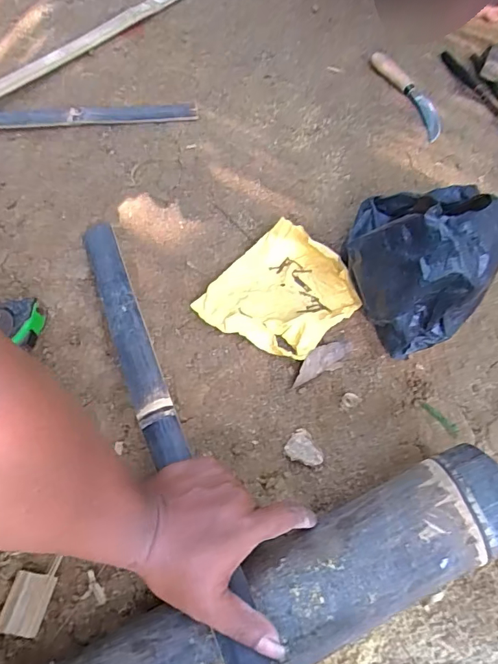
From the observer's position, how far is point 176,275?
1.910 feet

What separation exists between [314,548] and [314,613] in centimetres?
4.4

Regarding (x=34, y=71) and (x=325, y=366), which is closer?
(x=325, y=366)

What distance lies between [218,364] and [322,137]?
16.18 inches

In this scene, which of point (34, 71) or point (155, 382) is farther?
point (34, 71)

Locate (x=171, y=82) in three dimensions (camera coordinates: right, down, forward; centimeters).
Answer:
(-12.9, -41.8, 76.8)

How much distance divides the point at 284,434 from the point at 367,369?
12.6cm

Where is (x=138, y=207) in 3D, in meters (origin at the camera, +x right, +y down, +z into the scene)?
(-0.151, -0.170, 0.629)

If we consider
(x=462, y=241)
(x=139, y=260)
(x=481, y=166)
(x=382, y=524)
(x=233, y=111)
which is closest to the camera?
(x=382, y=524)

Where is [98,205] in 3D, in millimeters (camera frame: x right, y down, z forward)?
(-208, -176, 638)

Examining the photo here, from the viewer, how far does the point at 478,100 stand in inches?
28.91

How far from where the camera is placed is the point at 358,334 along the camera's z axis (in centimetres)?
55.6

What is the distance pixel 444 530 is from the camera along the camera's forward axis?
363 mm

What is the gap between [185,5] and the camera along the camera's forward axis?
855 mm

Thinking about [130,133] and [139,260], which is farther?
[130,133]

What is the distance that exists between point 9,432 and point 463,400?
0.465 metres

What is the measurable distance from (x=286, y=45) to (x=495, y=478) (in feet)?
2.511

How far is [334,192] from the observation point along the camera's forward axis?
64.8 centimetres

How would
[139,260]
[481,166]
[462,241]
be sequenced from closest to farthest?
[462,241] < [139,260] < [481,166]

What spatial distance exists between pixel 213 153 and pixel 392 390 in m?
0.425

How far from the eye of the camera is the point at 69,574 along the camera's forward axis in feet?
1.421

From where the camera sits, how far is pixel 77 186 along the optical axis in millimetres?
652

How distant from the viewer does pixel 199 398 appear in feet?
1.669
